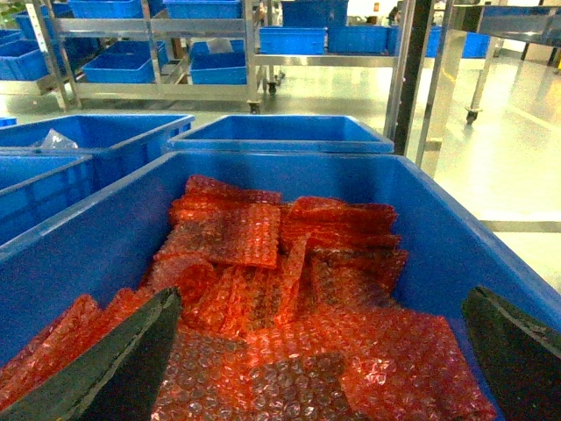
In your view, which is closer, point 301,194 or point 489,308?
point 489,308

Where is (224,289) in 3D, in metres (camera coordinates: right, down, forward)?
(-0.057, 0.068, 0.335)

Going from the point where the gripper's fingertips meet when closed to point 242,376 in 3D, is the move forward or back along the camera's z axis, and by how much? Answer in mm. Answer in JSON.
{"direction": "forward", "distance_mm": 131}

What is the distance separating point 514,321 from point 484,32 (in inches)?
27.80

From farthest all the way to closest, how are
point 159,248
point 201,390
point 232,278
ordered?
point 159,248 > point 232,278 > point 201,390

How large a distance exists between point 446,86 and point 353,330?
0.645 metres

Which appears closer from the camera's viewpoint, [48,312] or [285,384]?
[285,384]

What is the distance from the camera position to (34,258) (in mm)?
250

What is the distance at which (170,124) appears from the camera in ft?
2.628

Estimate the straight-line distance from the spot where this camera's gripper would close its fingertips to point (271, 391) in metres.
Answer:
0.148

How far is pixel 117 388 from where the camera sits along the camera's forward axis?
70mm

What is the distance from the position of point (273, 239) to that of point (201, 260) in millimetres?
94

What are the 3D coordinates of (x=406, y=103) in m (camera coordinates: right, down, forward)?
(0.261, -0.247, 0.752)

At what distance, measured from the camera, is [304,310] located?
12.45 inches

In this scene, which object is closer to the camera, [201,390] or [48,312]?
[201,390]

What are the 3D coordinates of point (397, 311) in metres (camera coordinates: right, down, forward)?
(0.092, 0.076, 0.286)

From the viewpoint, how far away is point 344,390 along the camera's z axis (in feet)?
0.717

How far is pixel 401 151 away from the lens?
2.578ft

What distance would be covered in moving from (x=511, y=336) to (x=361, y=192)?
1.533ft

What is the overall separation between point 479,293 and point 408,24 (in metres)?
0.744

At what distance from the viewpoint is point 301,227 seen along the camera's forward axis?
17.35 inches

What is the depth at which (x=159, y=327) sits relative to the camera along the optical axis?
0.085 meters

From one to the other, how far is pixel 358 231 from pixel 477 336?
0.354 m

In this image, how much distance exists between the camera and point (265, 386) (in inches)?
8.83

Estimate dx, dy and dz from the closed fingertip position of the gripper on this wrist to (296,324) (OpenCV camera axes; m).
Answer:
(0.000, 0.060, 0.176)

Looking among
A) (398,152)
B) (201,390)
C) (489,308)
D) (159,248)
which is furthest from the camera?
(398,152)

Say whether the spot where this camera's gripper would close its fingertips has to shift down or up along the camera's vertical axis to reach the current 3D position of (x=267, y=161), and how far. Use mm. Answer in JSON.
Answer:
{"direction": "up", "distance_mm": 107}
